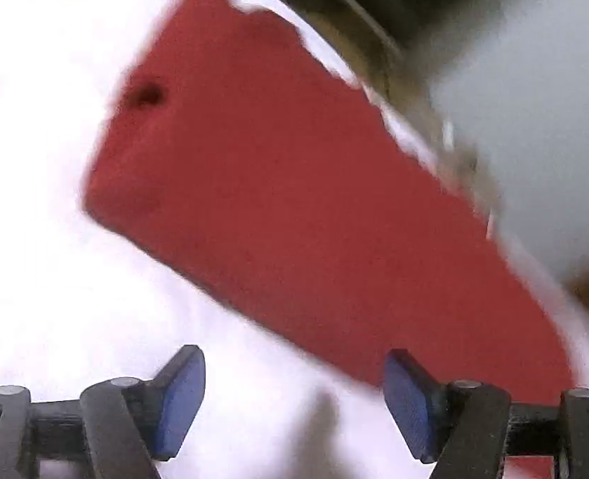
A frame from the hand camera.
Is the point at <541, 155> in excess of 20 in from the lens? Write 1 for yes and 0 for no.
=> 1
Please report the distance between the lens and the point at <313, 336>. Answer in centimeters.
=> 20.9 cm
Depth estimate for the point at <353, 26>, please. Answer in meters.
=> 0.876 m
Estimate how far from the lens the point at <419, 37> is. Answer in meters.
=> 0.850 m
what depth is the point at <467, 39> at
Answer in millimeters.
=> 1090 mm
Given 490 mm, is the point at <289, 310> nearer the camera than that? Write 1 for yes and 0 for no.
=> 1
